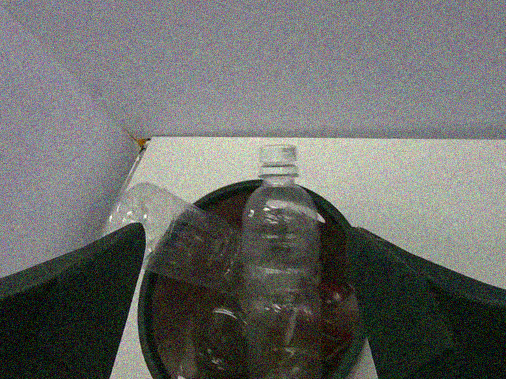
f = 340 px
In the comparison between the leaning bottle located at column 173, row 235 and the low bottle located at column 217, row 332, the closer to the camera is the leaning bottle.
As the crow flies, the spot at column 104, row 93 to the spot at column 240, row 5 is 39.2 centimetres.
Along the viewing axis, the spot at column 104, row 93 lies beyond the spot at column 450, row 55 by 26.9 centimetres.
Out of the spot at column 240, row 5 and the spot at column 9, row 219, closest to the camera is the spot at column 240, row 5.
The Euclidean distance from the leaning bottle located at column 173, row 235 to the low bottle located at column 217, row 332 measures 11.5 centimetres.
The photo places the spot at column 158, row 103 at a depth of 68.6 centimetres.
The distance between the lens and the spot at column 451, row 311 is 7.2 centimetres.
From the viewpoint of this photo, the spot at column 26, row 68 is 59.1 centimetres away.
